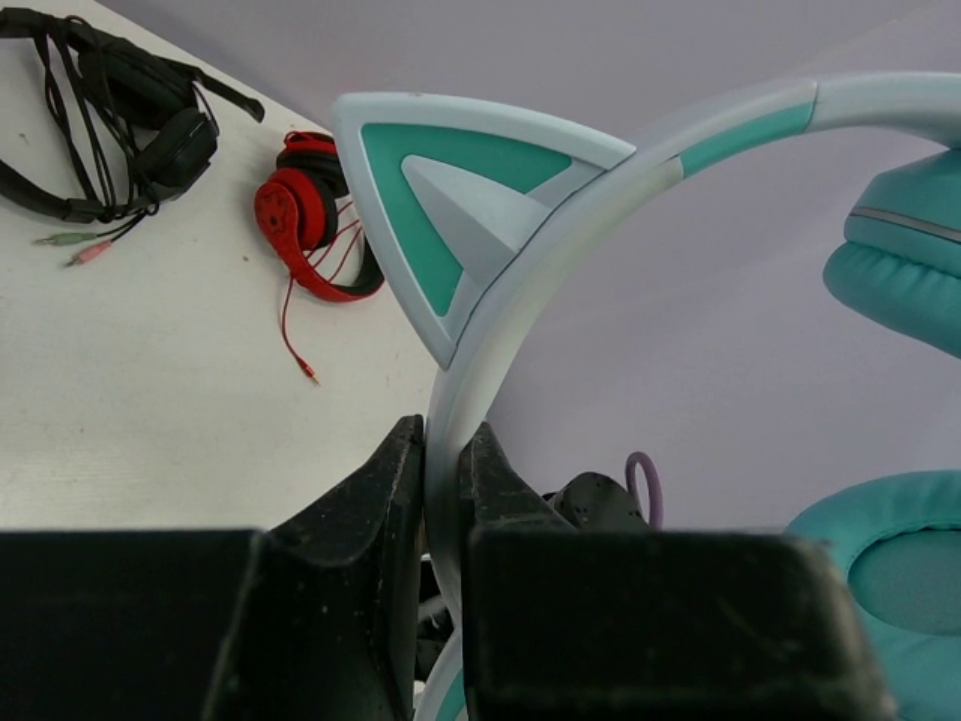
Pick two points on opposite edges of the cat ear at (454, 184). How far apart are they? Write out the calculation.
Actual span ≈ 4.1 cm
Edges: (352, 95), (525, 246)
Span in pixels = √((525 - 352)² + (246 - 95)²) = 230 px
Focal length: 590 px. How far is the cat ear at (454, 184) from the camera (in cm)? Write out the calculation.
Distance from the camera = focal length × actual span / span in pixels = 590 × 4.1 / 230 = 10.5 cm
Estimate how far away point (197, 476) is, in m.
0.526
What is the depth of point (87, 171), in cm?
50.3
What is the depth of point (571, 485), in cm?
35.6
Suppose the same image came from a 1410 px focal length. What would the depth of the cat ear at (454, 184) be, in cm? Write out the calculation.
Distance from the camera = focal length × actual span / span in pixels = 1410 × 4.1 / 230 = 25.1 cm
